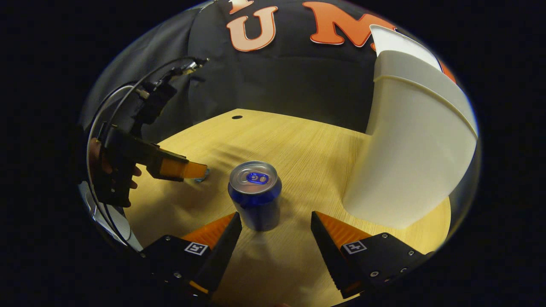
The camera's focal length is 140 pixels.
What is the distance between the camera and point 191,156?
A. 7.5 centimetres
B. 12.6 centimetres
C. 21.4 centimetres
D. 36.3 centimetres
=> D. 36.3 centimetres
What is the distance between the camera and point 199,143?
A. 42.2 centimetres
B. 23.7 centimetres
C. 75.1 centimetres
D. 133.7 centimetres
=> A. 42.2 centimetres
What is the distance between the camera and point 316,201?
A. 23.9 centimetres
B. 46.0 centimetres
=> A. 23.9 centimetres
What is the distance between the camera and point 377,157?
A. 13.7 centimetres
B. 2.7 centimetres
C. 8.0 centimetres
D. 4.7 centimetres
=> A. 13.7 centimetres
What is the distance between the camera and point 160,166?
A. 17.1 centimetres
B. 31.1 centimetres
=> A. 17.1 centimetres
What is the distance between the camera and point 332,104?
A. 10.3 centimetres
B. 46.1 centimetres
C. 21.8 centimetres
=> B. 46.1 centimetres
